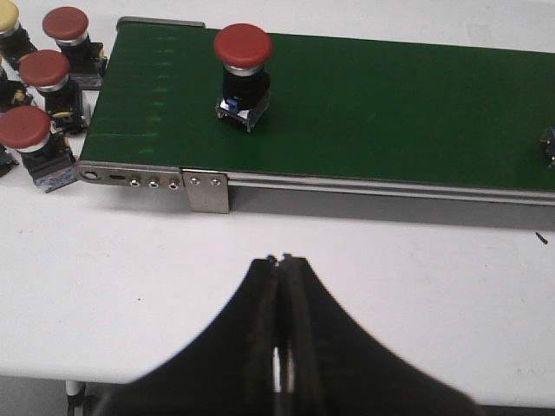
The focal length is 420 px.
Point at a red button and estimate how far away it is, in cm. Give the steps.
Position in the image: (241, 45)
Opposite edges: (214, 45), (271, 45)
Size in the image = 271 − 214 = 57 px
Real size ≈ 3.9 cm
Depth = focal length × real size ÷ size in the image = 420 × 3.9 ÷ 57 = 28.7 cm
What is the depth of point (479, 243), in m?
0.38
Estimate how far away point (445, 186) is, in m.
0.33
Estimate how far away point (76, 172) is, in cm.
32.0
